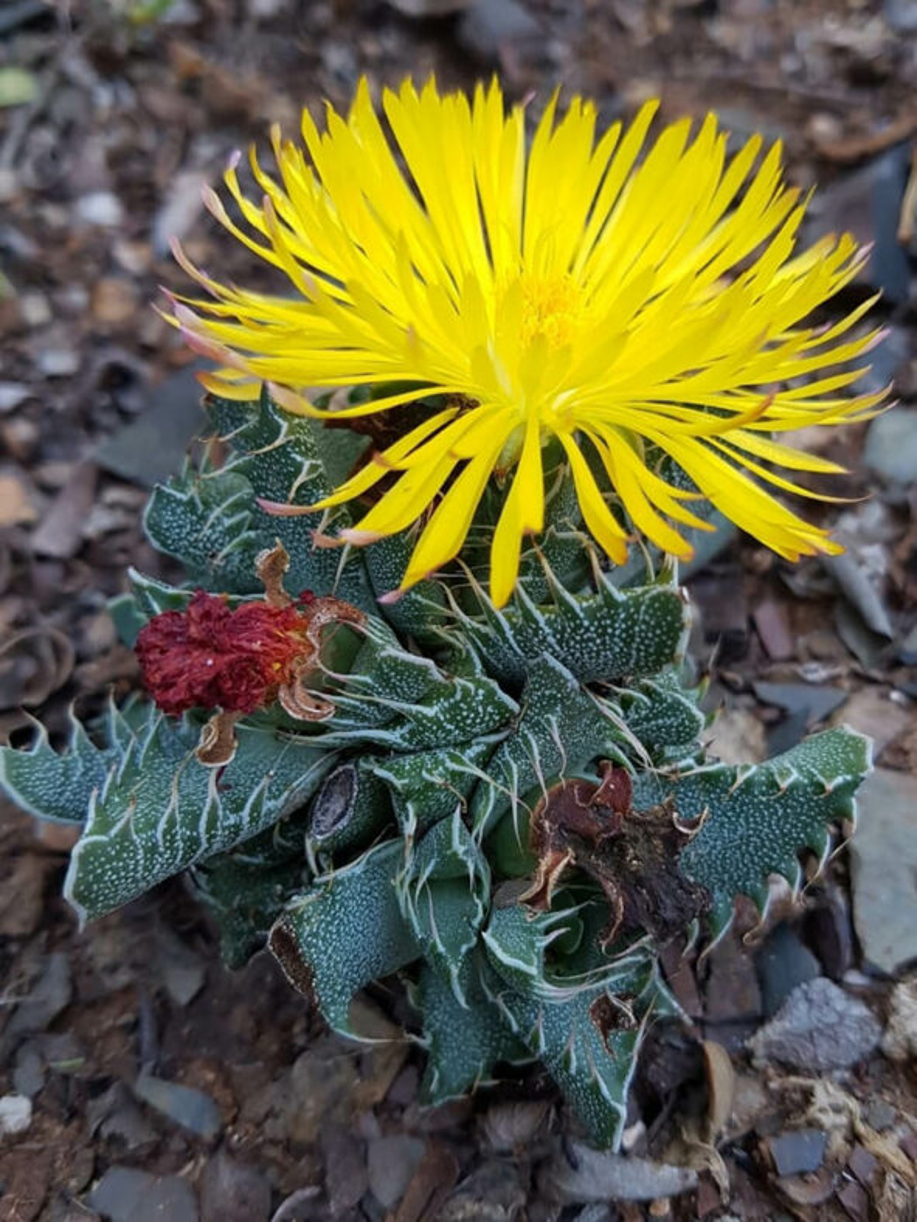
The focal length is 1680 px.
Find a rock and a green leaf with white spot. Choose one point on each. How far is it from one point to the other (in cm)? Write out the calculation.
Rock: pixel (609, 1176), depth: about 14.1 cm
Green leaf with white spot: pixel (179, 808), depth: about 12.8 cm
Difference across the image: about 4.7 cm
Depth difference = 14.1 - 12.8 = 1.3 cm
Straight-line distance = sqrt(difference across the image^2 + depth difference^2) = sqrt(4.7^2 + 1.3^2) = 4.9 cm
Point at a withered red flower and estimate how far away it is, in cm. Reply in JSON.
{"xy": [224, 653], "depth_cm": 12.5}
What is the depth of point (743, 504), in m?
0.125
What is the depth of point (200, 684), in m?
0.124
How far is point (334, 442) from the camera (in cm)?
14.3
